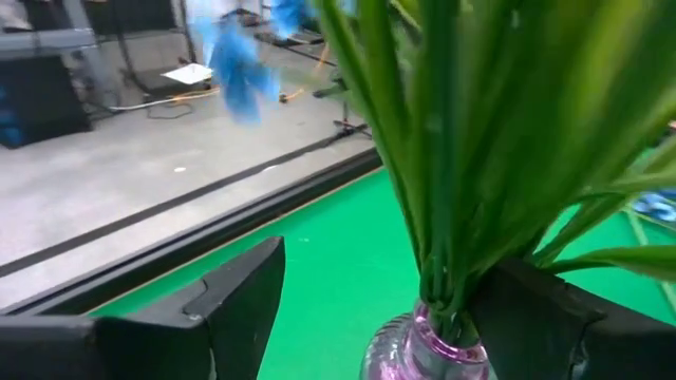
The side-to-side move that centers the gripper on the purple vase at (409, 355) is 1.3 cm right.
